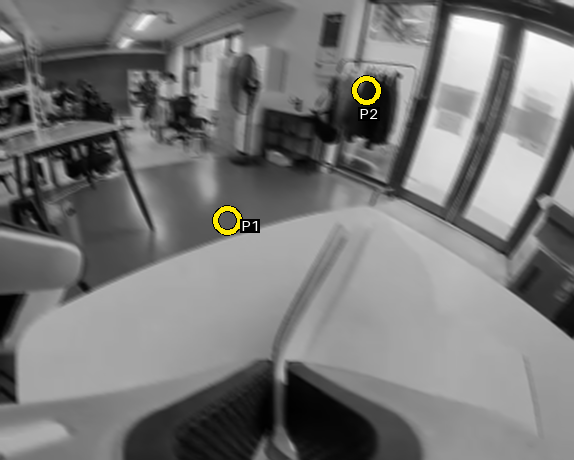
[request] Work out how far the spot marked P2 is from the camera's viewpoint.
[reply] About 7.4 ft
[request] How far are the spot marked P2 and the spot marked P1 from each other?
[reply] About 6.5 ft
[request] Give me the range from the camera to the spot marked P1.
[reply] About 6.3 ft
